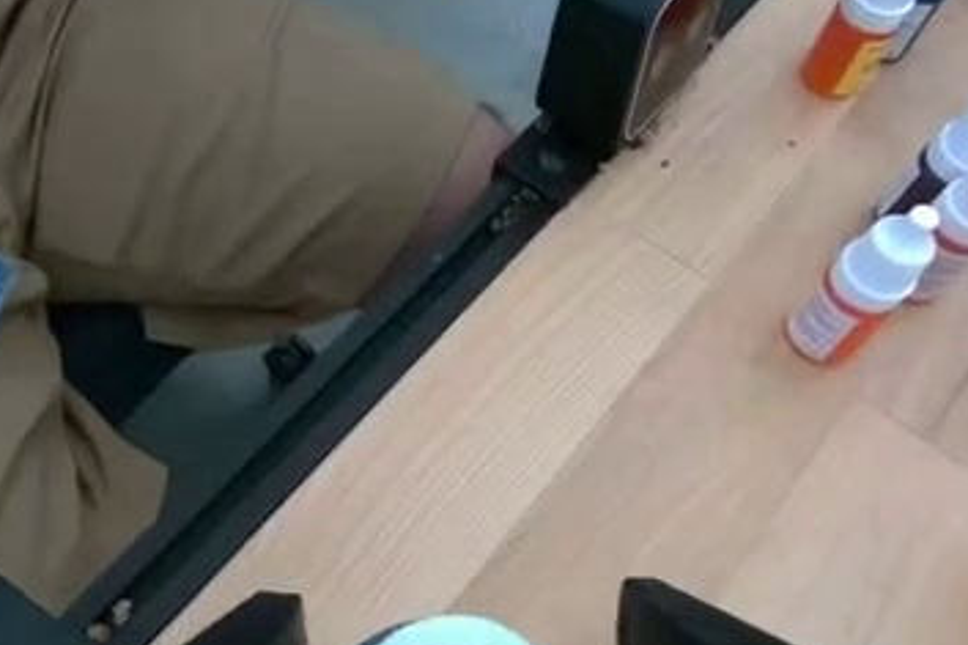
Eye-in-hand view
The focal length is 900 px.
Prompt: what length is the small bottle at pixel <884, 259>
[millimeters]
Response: about 46 millimeters

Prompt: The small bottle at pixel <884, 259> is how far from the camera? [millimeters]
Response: about 200 millimeters

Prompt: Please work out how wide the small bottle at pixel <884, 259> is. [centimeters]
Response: about 1.6 centimeters

